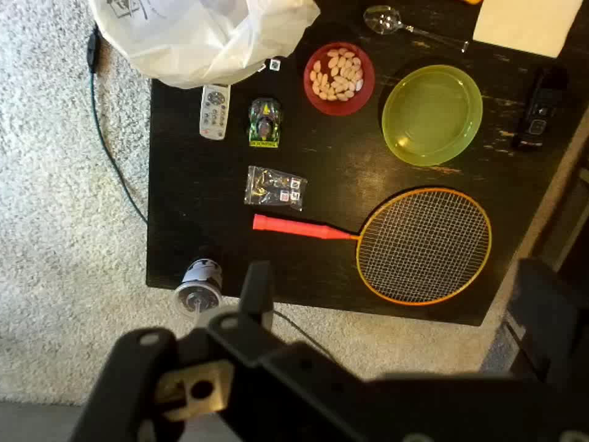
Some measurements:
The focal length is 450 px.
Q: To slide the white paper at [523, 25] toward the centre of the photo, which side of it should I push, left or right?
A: Right.
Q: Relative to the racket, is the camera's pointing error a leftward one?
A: Yes.
